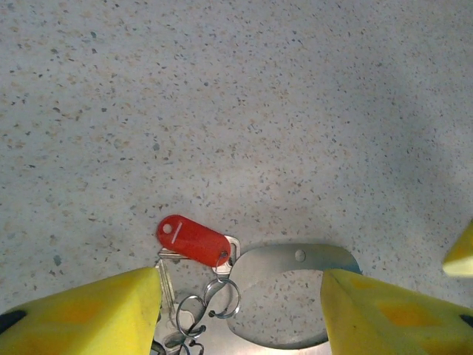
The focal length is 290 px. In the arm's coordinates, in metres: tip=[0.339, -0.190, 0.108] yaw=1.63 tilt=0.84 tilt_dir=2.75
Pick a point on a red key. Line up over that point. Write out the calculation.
Red key: at (179, 234)
Going straight down, the gripper lands at: (173, 268)
Error right in the picture ≈ 0.002 m
Error up in the picture ≈ 0.020 m
Picture right, in the arm's axes = (cos(yaw), sin(yaw)) = (cos(1.63), sin(1.63)) = (-0.059, 0.998)
Picture up, in the arm's axes = (-sin(yaw), cos(yaw)) = (-0.998, -0.059)
Move = error right × picture right + error up × picture up = 0.002 × (-0.059, 0.998) + 0.020 × (-0.998, -0.059) = (-0.020, 0.001) m
Goal = tip + move = (0.339, -0.190) + (-0.020, 0.001) = (0.319, -0.189) m
Distance to move = √((-0.020)² + 0.001²) = 0.02002 m
Already lined up (within 0.02 m)? 0.02002 ≥ 0.02, so no
